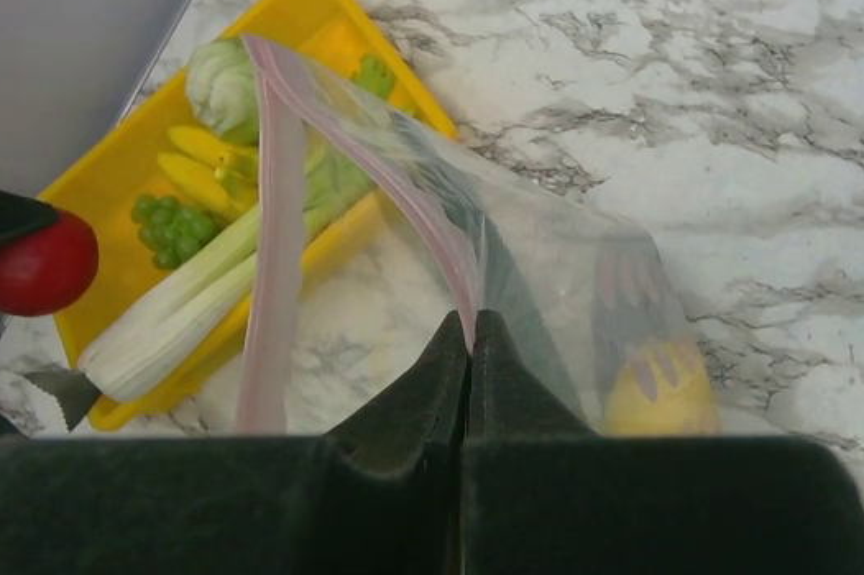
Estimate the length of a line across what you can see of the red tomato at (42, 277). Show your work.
Actual size ≈ 5.6 cm
Edges: (20, 238), (60, 308)
Size in pixels = √((60 − 20)² + (308 − 238)²) = 81 px
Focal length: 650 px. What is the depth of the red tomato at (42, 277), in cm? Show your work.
Depth = focal length × actual size ÷ size in pixels = 650 × 5.6 ÷ 81 = 44.9 cm
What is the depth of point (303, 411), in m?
0.52
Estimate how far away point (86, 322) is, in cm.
55.9
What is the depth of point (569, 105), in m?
0.52
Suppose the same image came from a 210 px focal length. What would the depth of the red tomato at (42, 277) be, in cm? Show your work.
Depth = focal length × actual size ÷ size in pixels = 210 × 5.6 ÷ 81 = 14.5 cm
